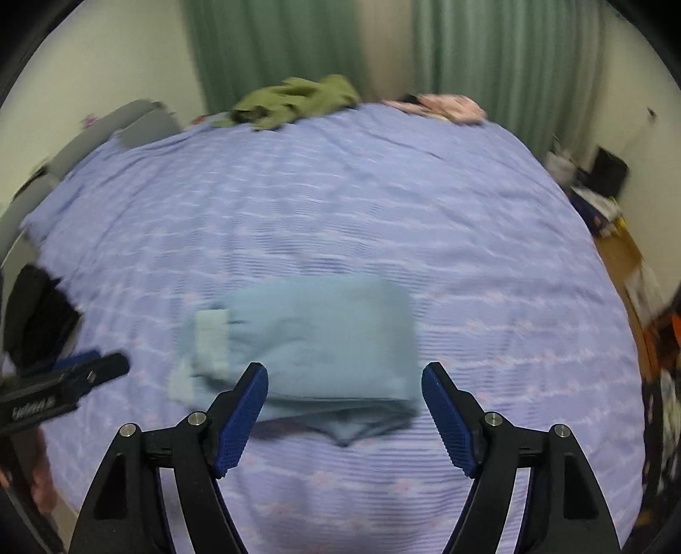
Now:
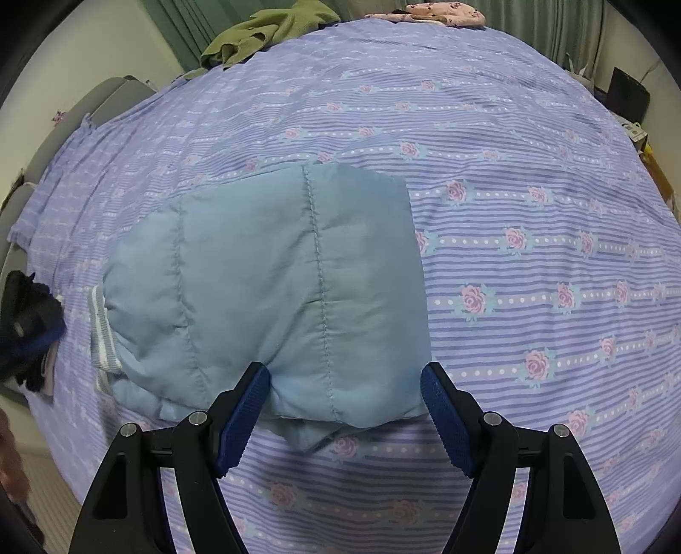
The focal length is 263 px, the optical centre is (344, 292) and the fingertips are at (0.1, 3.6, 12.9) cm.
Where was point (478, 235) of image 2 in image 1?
[450, 324]
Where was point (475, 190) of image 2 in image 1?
[451, 294]
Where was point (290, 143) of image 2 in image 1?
[329, 243]
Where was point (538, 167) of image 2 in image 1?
[497, 277]
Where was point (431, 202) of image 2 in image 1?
[422, 302]
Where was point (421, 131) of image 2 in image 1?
[421, 248]
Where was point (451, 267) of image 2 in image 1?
[431, 343]
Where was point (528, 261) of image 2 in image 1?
[479, 341]
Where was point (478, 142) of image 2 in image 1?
[458, 258]
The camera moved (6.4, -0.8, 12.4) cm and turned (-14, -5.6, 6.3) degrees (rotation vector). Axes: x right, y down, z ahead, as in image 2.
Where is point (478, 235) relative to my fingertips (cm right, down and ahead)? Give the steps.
Match in image 1: (450, 324)
Lens distortion: too large to triangulate
Depth ≈ 18.1 cm
Right of the camera ≈ 10.3 cm
Down from the camera ≈ -4.4 cm
From the fingertips = (right, down, depth) - fingertips = (10.3, -4.4, 18.1) - (0.1, 3.6, 12.9) = (10.2, -8.0, 5.2) cm
If I closed now, would that point be between the fingertips? no
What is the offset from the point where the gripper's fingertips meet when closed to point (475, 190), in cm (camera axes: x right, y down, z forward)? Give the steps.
Match in image 1: (451, 294)
Lens distortion: too large to triangulate
Depth ≈ 19.5 cm
Right of the camera ≈ 11.3 cm
Down from the camera ≈ -8.9 cm
From the fingertips = (right, down, depth) - fingertips = (11.3, -8.9, 19.5) - (0.1, 3.6, 12.9) = (11.2, -12.5, 6.6) cm
If I closed now, would that point be between the fingertips? no
